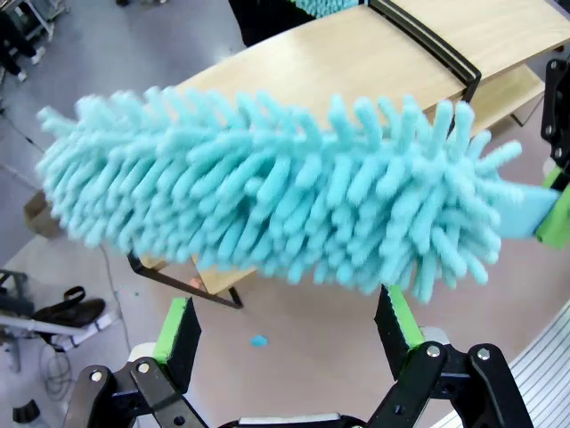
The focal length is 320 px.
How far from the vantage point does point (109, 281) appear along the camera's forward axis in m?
1.56

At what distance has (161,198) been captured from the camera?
0.437 ft

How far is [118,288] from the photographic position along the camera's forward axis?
1.53 meters

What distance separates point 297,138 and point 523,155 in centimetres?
77.5

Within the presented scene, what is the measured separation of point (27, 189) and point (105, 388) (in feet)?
8.75

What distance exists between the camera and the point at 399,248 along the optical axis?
0.383ft

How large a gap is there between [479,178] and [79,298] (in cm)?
170.3

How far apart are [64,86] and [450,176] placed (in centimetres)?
320.4

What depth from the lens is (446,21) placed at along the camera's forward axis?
1.163 feet

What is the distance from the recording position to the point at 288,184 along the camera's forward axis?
122 mm

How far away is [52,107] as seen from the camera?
2185 mm

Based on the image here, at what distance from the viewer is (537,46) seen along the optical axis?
0.33 meters

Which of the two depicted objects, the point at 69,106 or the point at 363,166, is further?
the point at 69,106

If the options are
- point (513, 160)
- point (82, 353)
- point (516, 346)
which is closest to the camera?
point (516, 346)

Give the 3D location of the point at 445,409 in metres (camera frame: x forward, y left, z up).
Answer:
(0.480, -0.301, -0.358)

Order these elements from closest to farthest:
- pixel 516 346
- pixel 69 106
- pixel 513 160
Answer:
pixel 516 346 → pixel 513 160 → pixel 69 106

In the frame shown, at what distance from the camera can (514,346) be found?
495 mm

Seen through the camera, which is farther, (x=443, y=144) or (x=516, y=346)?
(x=516, y=346)

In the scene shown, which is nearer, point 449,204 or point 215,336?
point 449,204

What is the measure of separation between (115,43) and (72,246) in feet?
6.24

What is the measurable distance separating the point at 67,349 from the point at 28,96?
102.06 inches

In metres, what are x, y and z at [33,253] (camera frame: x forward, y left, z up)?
(1.707, 1.703, -0.235)

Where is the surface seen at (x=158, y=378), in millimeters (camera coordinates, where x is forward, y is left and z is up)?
(86, 39, -49)
